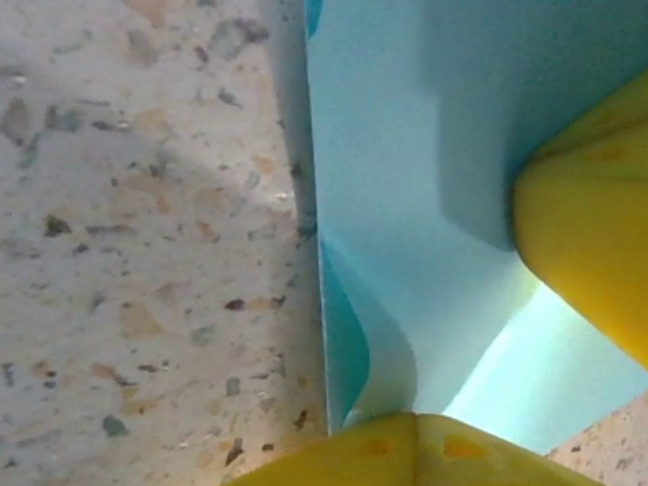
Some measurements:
1. Has the spot at pixel (x=526, y=33) got more than 4 cm of space between it and the camera?
yes
2. Estimate the distance between the camera and the spot at pixel (x=225, y=381). Tell me briefly.
It's 7.6 cm away.
3. What's the distance from my viewpoint to the spot at pixel (x=60, y=442)? Tell me briefly.
6.8 cm or so.
4. Report the depth value at the spot at pixel (x=457, y=287). Tell me briefly.
Roughly 8.8 cm.
